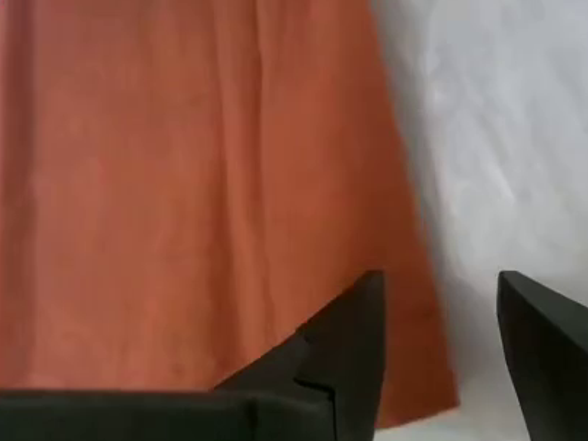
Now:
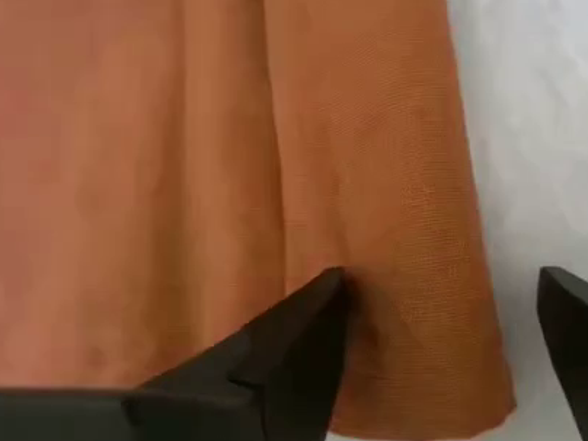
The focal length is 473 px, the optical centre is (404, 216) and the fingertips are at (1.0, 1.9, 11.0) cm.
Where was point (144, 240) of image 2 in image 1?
[205, 290]
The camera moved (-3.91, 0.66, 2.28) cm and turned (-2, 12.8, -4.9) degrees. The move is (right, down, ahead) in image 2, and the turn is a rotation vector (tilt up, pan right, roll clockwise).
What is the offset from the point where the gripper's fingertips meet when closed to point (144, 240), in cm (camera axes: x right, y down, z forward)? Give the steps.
In image 1: (205, 290)
Lens distortion: small
Without the rotation = (205, 290) rotated by (2, -12.8, 4.9) degrees = (61, 258)
Shift in x = 61 − 144 = -83 px
Pixels from centre = 61 − 404 = -343 px
Depth = (focal length × move right − pixels from centre × move ahead) / shift = (473 × (-3.91) − (-343) × 2.28) / (-83) = (-1849.43 − (-782.04)) / (-83) = -1067.39 / (-83) = 12.9 cm
Right of the camera = (x − centre x) × depth / focal length = (144 − 404) × 12.9 / 473 = -7.1 cm
Down from the camera = (y − centre y) × depth / focal length = (240 − 216) × 12.9 / 473 = 0.7 cm
From the fingertips = (right, down, depth) − fingertips = (-7.1, 0.7, 12.9) − (1.0, 1.9, 11.0) = (-8.1, -1.2, 1.9) cm
Would the fingertips close on that exact spot? no
